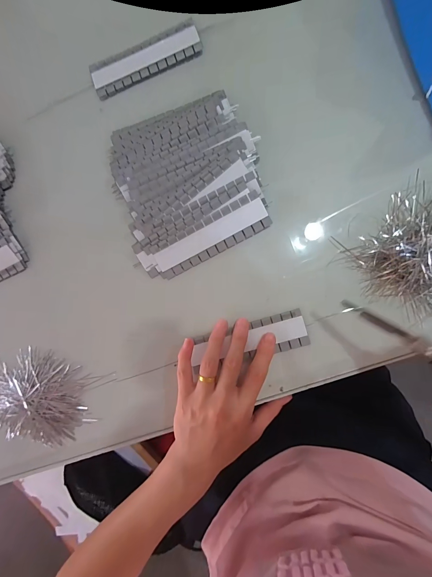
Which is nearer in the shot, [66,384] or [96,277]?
[66,384]

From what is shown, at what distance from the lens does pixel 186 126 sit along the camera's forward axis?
11.04 inches

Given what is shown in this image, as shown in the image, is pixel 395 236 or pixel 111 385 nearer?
pixel 395 236

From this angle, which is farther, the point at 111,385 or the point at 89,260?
the point at 89,260

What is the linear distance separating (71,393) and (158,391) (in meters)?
0.101

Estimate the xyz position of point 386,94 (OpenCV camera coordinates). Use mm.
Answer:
(168, -190, 266)

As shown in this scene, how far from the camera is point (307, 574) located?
205mm

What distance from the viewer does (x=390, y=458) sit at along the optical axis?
0.360m

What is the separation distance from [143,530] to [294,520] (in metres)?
0.155

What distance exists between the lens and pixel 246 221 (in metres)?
0.281

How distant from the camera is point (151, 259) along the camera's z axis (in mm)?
291

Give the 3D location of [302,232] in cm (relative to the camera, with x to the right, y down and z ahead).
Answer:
(9.2, -5.9, 28.9)

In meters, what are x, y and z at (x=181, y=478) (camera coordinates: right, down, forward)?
(-0.034, 0.185, 0.264)

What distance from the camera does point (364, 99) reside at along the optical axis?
26.9 cm

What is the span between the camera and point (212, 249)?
0.948 feet

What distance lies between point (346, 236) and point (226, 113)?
0.580 feet

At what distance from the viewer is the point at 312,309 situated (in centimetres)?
28.2

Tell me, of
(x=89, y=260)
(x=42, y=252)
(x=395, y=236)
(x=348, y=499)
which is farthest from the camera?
(x=89, y=260)

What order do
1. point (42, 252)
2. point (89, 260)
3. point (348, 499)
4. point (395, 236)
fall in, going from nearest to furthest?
point (395, 236) → point (348, 499) → point (42, 252) → point (89, 260)

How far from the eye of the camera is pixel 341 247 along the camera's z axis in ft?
0.908

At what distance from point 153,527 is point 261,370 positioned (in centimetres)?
18.7

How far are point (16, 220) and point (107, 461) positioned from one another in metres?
0.512

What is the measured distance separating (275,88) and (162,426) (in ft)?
1.258
